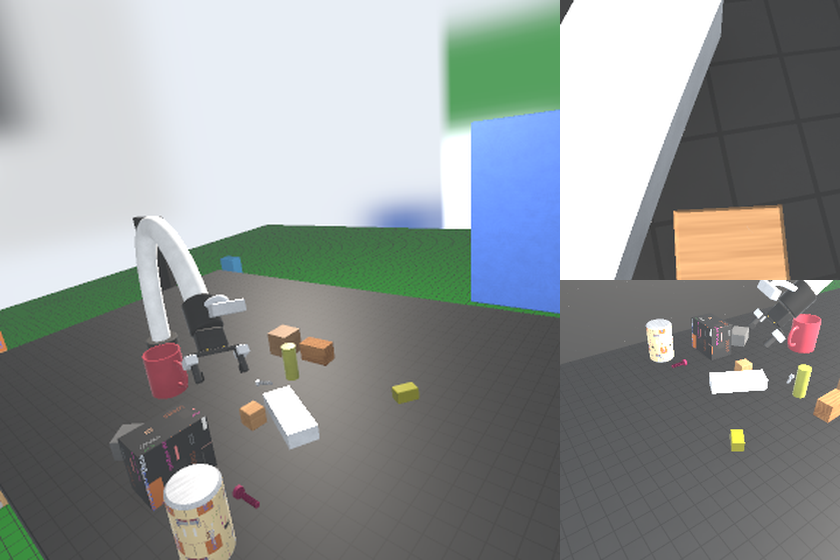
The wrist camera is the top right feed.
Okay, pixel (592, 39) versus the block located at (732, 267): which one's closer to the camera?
The block located at (732, 267).
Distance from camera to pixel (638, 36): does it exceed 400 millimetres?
No.
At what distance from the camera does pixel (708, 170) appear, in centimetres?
23 centimetres.
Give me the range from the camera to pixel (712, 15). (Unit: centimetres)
22 centimetres.
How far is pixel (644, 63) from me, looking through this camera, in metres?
0.21 metres.
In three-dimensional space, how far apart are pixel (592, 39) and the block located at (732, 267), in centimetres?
10 centimetres.
